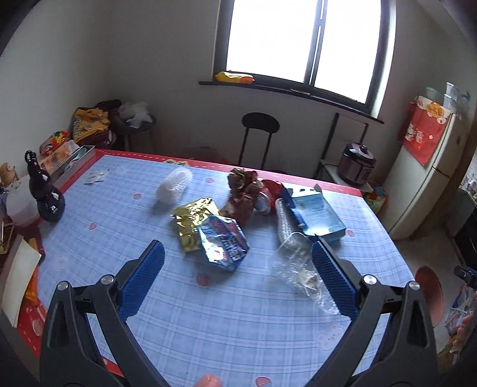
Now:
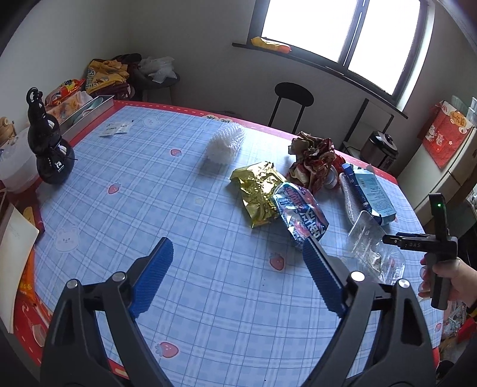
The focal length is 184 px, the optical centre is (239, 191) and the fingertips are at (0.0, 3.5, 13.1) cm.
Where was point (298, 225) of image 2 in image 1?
[218, 250]
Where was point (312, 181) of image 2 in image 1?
[244, 210]
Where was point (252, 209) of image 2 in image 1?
[185, 239]
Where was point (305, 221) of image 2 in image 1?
[227, 246]
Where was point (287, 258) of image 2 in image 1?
[212, 277]
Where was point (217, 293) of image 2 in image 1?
[153, 300]
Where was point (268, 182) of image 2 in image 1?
[201, 216]
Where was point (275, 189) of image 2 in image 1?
[203, 221]
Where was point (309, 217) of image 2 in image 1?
[231, 243]
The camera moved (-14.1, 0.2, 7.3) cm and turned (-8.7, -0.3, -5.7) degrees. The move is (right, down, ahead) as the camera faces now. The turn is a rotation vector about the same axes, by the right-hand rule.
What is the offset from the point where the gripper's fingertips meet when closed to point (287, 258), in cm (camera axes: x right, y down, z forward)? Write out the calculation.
Match in image 1: (212, 277)
Lens distortion: too large to triangulate
Depth by eye ≈ 26.9 cm
Right of the camera ≈ 7.6 cm
Down from the camera ≈ 10.7 cm
From the fingertips = (right, down, depth) - fingertips = (7.6, 10.7, 26.9) - (0.0, 3.5, 13.1) = (7.6, 7.2, 13.8) cm
Is that point where the fingertips would close? no
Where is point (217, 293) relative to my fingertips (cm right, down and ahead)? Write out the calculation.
Match in image 1: (153, 300)
Lens distortion: too large to triangulate
Depth by eye ≈ 21.7 cm
Right of the camera ≈ -2.9 cm
Down from the camera ≈ 13.8 cm
From the fingertips = (right, down, depth) - fingertips = (-2.9, 13.8, 21.7) - (0.0, 3.5, 13.1) = (-2.9, 10.3, 8.6) cm
Is that point where the fingertips would close? no
